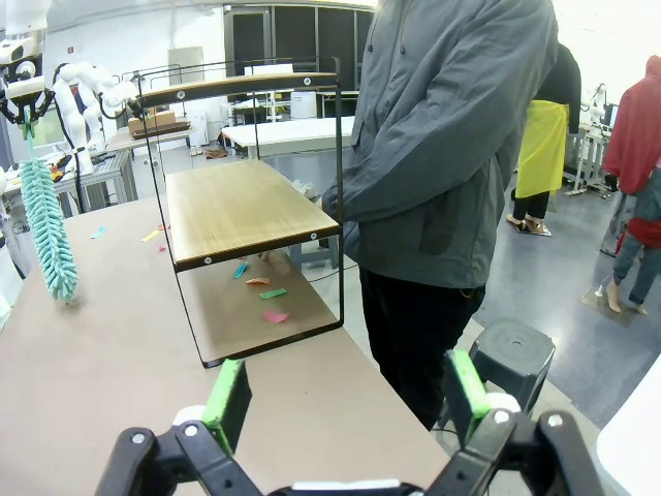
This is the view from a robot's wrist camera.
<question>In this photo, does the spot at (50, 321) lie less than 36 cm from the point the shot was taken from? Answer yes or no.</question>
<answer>no</answer>
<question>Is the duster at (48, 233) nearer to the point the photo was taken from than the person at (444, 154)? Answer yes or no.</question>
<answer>no</answer>
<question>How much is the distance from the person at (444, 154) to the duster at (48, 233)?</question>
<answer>~66.5 cm</answer>
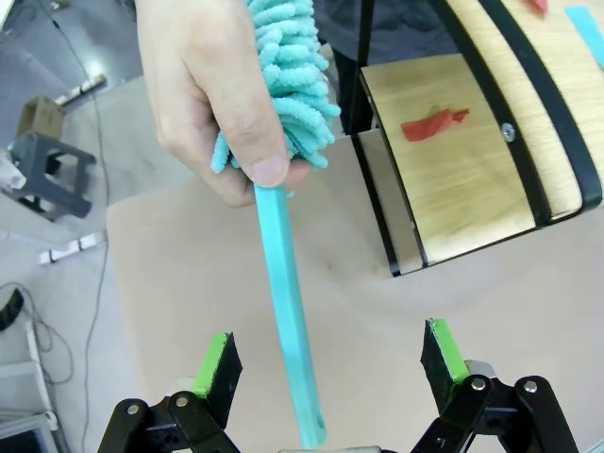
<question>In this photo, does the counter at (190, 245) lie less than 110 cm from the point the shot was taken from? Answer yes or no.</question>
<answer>yes</answer>
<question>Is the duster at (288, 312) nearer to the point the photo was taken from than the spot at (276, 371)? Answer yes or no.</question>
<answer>yes</answer>
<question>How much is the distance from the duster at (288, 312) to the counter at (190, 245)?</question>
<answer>~34.6 cm</answer>
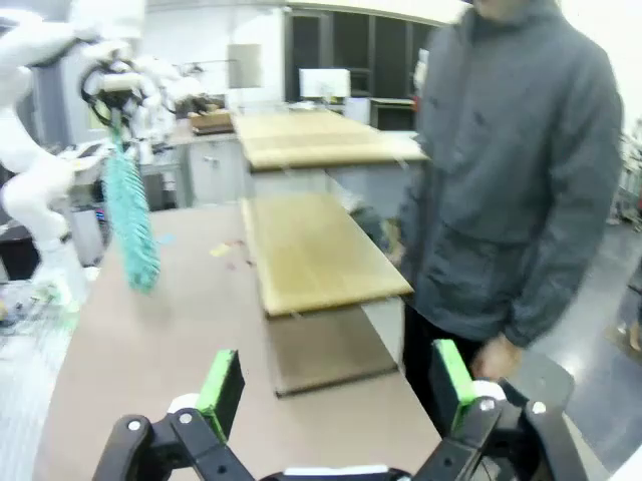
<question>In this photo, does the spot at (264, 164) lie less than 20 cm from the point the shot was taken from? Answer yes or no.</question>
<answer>no</answer>
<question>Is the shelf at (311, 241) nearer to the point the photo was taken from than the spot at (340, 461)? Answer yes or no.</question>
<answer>no</answer>
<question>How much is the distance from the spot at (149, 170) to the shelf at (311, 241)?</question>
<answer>~194.4 cm</answer>
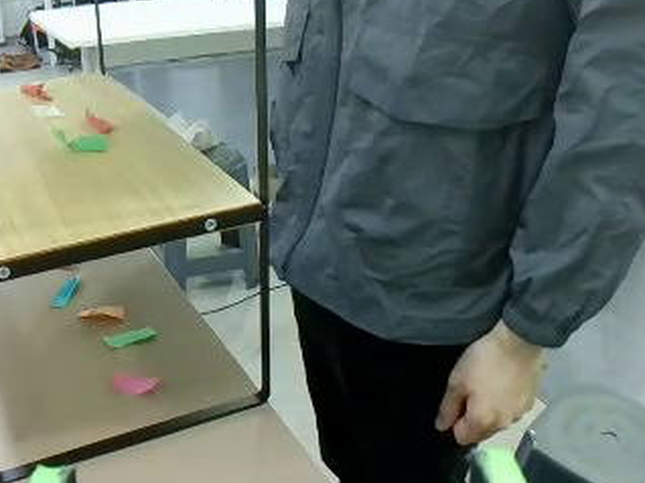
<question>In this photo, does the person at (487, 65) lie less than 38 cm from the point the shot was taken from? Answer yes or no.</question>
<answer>no</answer>
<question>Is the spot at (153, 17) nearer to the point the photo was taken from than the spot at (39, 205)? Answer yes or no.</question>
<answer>no</answer>
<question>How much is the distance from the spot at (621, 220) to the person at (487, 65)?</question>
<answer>~15.5 cm</answer>
